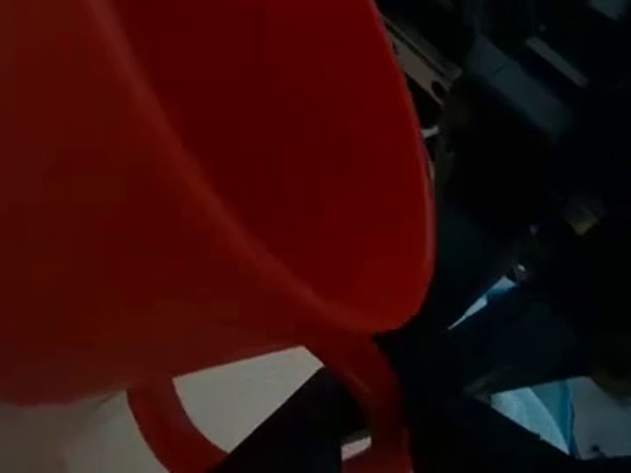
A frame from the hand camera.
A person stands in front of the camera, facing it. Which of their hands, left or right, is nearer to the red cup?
Right.
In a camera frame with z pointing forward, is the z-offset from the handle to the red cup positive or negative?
Negative.
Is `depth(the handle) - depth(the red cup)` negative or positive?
Positive.
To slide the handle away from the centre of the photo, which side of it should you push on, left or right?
Right.
